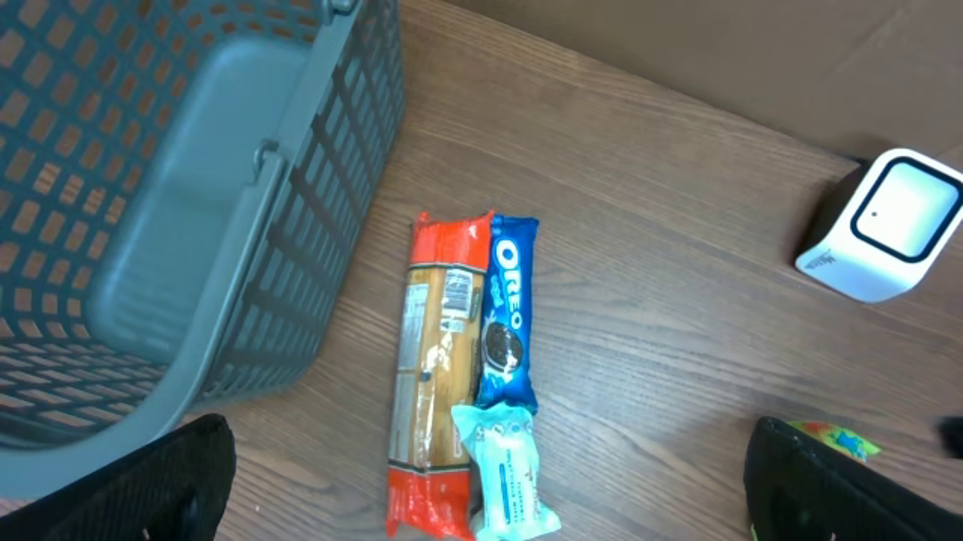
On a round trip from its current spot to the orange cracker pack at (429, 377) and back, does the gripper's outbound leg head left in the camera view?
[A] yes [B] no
[A]
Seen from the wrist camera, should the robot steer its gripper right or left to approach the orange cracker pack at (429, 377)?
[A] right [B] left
[B]
